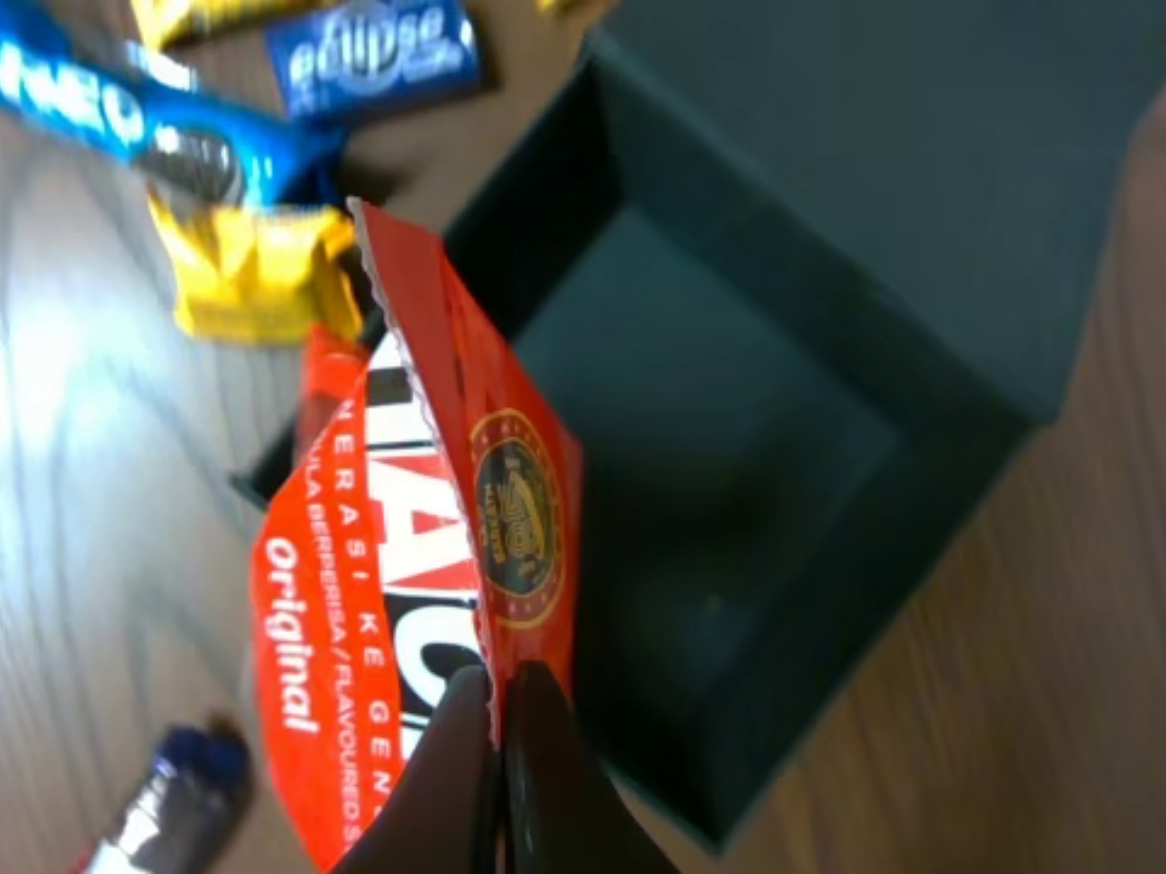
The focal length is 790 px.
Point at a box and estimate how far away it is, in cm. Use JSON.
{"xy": [778, 239], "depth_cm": 27.2}
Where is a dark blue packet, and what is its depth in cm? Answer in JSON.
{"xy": [368, 57], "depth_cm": 31.0}
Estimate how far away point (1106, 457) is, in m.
0.348
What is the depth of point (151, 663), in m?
0.317
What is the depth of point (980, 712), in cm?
34.3
